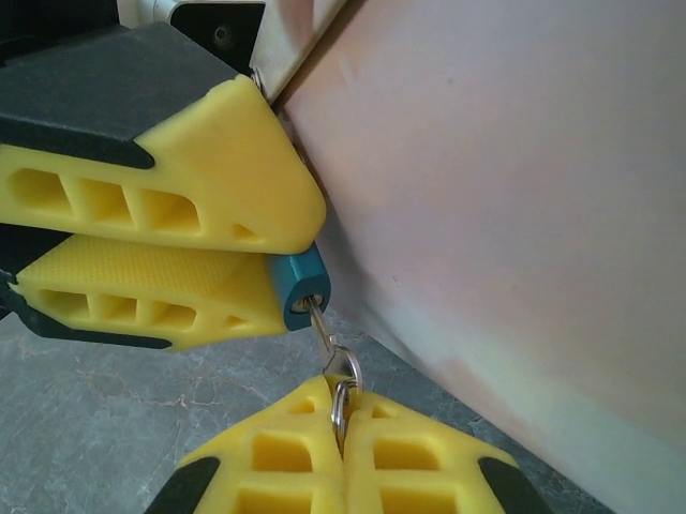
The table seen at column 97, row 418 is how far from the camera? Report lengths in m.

~0.290 m

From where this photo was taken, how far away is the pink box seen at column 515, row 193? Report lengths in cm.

~5.0 cm

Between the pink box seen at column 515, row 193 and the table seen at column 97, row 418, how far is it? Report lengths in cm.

~33.2 cm

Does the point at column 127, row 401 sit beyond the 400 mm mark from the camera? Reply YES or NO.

NO

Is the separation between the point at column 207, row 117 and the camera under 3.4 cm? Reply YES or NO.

NO

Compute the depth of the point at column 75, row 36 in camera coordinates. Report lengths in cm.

~10.0 cm

